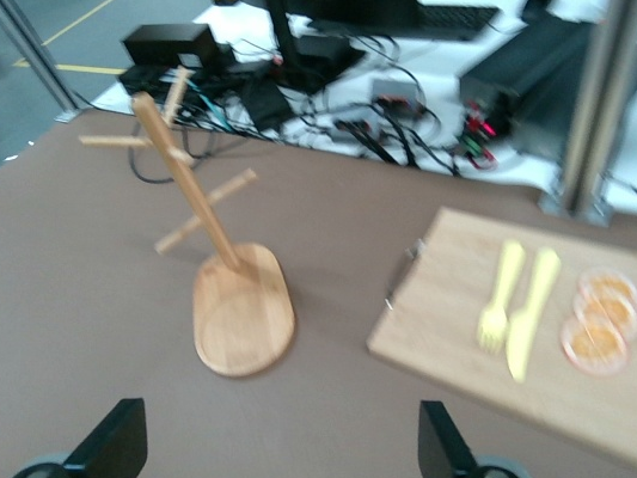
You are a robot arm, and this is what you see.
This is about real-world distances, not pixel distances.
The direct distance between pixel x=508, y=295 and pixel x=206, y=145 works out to 650 mm.
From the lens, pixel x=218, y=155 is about 901 mm away.
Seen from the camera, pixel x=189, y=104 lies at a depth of 1030 mm.
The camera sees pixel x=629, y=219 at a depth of 596 mm.
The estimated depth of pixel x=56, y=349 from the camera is 665 mm.
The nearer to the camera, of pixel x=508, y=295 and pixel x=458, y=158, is pixel x=508, y=295.
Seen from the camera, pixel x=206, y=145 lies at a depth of 936 mm.
